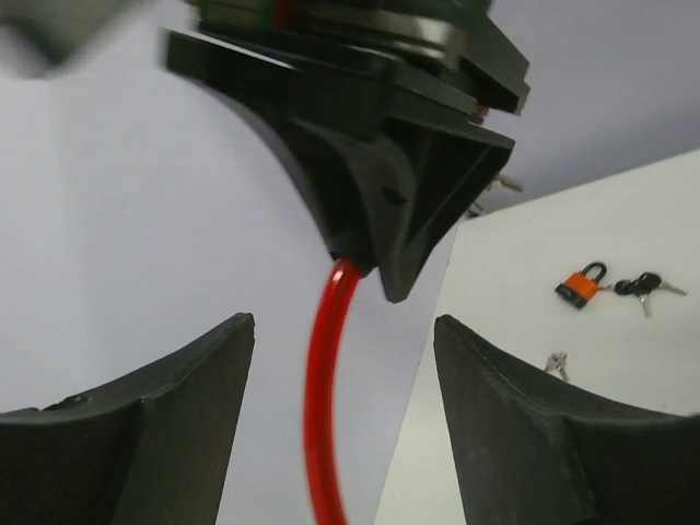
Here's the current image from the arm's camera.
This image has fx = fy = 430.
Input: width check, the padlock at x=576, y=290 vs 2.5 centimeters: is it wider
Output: yes
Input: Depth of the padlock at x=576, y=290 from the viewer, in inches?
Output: roughly 23.5 inches
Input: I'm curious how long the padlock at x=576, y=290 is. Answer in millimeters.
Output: roughly 75 millimeters
